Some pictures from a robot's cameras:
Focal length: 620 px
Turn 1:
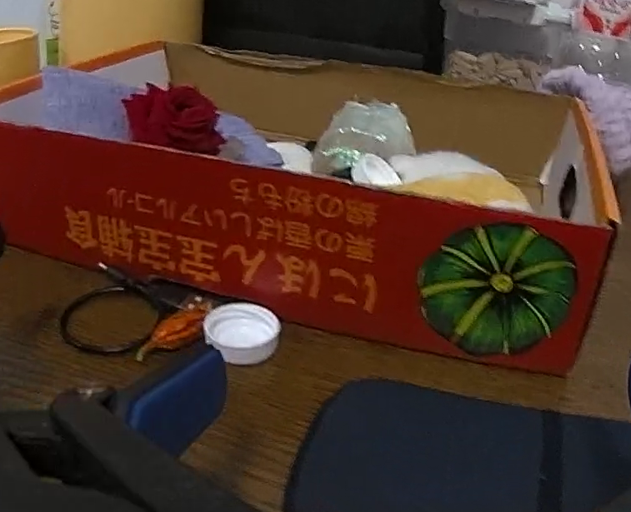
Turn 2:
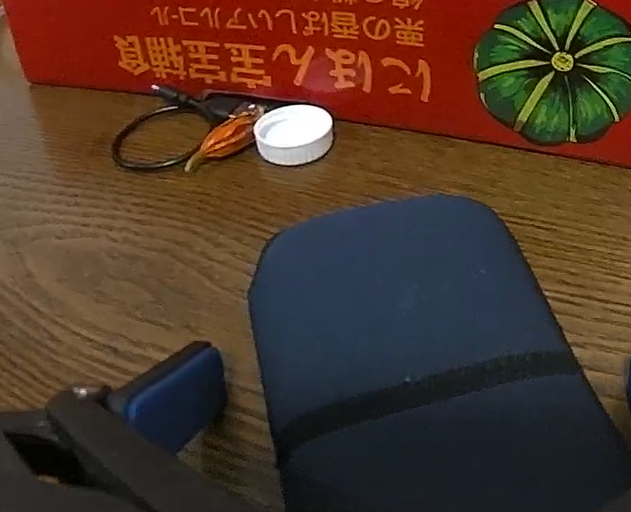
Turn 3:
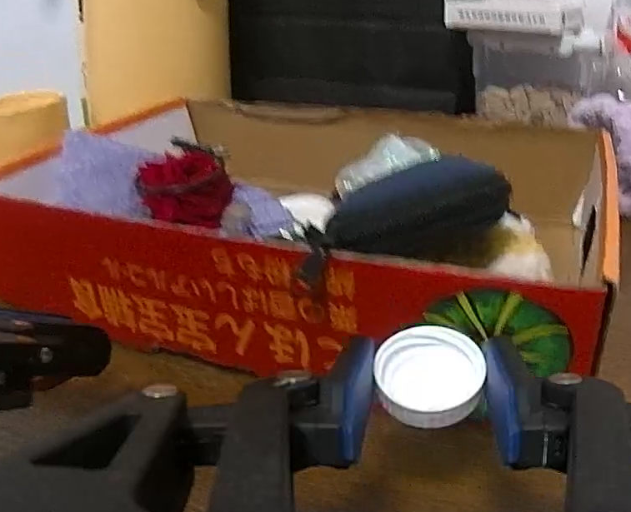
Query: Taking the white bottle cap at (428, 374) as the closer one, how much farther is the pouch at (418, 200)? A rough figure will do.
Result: Around 7 cm
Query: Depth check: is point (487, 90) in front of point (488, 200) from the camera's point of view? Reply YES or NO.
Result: NO
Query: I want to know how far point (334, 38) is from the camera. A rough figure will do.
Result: Around 58 cm
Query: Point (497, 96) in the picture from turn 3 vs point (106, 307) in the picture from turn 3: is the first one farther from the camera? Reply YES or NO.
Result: YES
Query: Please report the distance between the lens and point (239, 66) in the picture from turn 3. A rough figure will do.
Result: Around 64 cm
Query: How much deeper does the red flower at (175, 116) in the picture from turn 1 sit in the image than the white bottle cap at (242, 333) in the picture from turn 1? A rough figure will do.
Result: Around 8 cm
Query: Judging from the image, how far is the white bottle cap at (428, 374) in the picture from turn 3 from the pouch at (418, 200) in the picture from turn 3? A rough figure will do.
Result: Around 9 cm
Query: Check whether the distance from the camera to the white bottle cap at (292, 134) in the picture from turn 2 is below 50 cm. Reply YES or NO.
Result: YES
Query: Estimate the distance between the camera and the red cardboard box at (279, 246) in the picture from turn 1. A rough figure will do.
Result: Around 25 cm
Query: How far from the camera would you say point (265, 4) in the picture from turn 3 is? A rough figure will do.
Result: Around 61 cm
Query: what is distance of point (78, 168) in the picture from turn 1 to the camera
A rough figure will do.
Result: Around 27 cm
